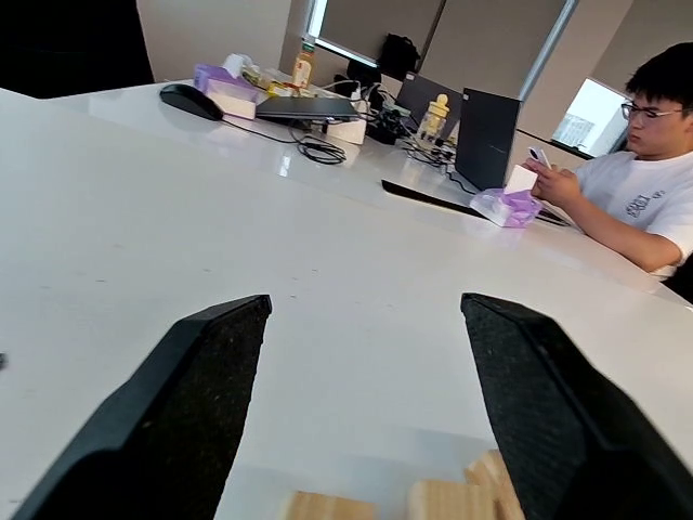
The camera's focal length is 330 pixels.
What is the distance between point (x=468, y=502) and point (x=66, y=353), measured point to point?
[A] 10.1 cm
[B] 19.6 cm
B
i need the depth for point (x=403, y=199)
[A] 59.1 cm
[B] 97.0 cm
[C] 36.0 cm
A
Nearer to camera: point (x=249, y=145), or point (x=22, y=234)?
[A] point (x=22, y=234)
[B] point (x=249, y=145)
A
